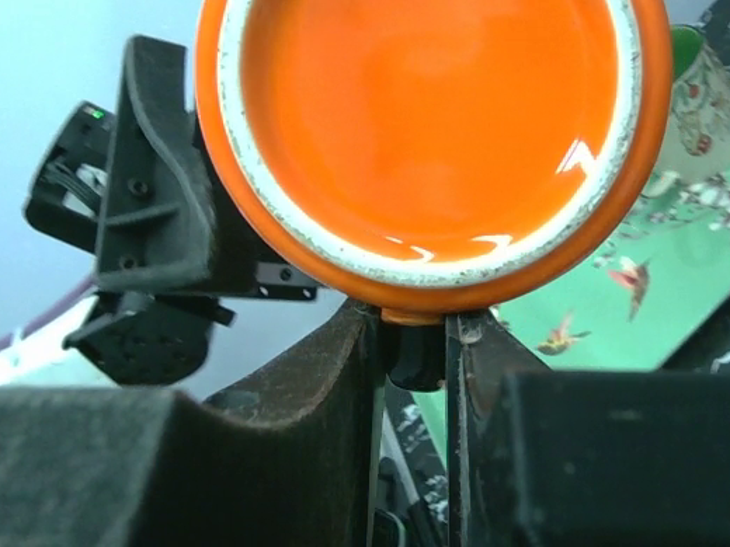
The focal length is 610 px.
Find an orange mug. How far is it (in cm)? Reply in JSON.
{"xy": [433, 41], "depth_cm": 10.8}
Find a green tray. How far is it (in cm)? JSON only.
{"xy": [619, 312], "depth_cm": 53.6}
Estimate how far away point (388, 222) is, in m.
0.110
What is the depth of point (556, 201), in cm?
10.8
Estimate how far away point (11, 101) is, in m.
0.588
